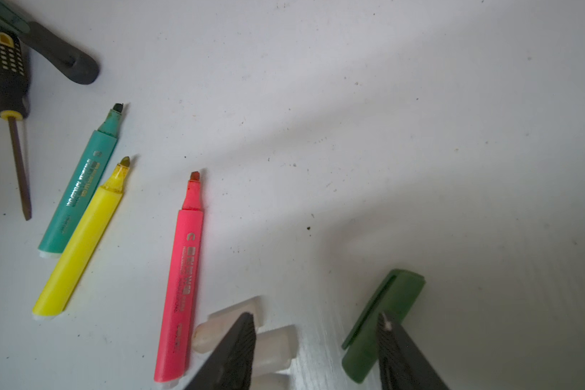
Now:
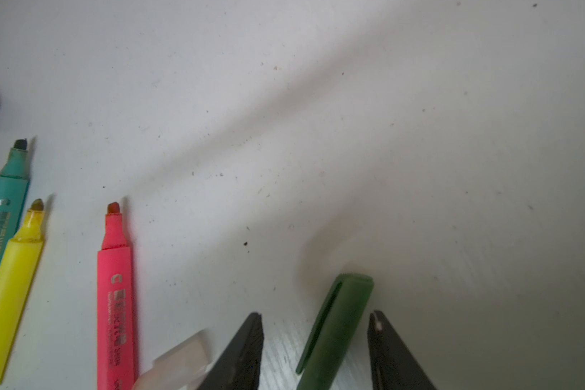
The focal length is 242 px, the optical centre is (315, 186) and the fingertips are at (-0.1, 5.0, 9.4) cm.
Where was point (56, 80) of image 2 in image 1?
[155, 59]
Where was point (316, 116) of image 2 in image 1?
[387, 130]
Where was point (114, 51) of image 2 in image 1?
[211, 43]
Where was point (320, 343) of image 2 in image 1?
[368, 325]
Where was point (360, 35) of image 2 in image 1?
[436, 69]
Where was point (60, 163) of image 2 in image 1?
[148, 130]
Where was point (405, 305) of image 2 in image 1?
[450, 305]
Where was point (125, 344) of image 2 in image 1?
[188, 295]
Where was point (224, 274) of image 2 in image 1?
[285, 251]
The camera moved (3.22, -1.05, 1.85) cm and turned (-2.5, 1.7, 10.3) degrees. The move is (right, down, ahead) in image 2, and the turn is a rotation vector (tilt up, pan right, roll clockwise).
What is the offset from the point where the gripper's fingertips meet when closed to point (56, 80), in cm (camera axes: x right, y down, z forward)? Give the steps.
In image 1: (155, 59)
Lens distortion: small
Without the rotation = (155, 59) rotated by (2.5, -1.7, -10.3) degrees = (119, 75)
Disparity in x = 119 - 56 = 63 px
Pixels from centre = 119 - 315 = -196 px
Depth = (focal length * move right - pixels from centre * move ahead) / disparity = (242 * 3.22 - (-196) * 1.85) / 63 = (779.24 - (-362.6)) / 63 = 1141.84 / 63 = 18.1 cm
Right of the camera ~ -19.4 cm
Down from the camera ~ -7.4 cm
Offset = (right, down, depth) - fingertips = (-19.4, -7.4, 18.1) - (-0.1, 5.0, 9.4) = (-19.3, -12.4, 8.7) cm
Would closing now pinch that exact spot? no
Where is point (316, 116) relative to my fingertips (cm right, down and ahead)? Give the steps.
In image 1: (387, 130)
Lens distortion: small
Without the rotation = (387, 130) rotated by (2.5, -1.7, -10.3) degrees = (368, 108)
Disparity in x = 368 - 316 = 52 px
Pixels from centre = 368 - 315 = 53 px
Depth = (focal length * move right - pixels from centre * move ahead) / disparity = (242 * 3.22 - 53 * 1.85) / 52 = (779.24 - 98.05) / 52 = 681.19 / 52 = 13.1 cm
Right of the camera ~ 0.0 cm
Down from the camera ~ -3.6 cm
Offset = (right, down, depth) - fingertips = (0.0, -3.6, 13.1) - (-0.1, 5.0, 9.4) = (0.1, -8.6, 3.7) cm
Would closing now pinch that exact spot? no
